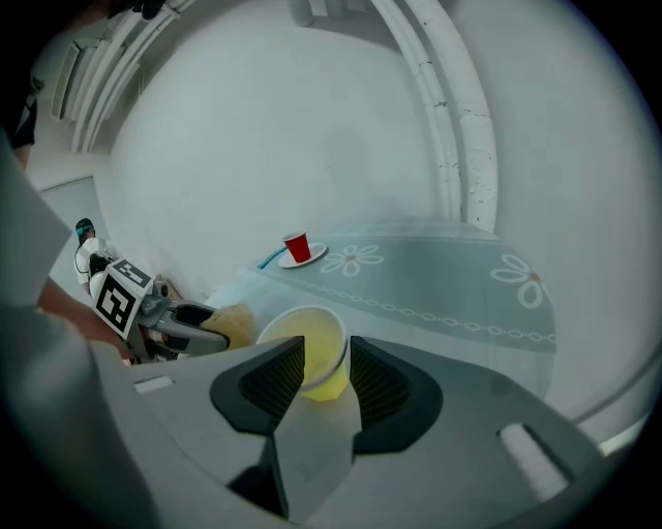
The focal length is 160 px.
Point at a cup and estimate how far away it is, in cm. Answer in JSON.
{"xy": [295, 241], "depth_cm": 41.0}
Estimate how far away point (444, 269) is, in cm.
24.6
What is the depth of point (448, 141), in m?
0.35
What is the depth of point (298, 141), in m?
0.71
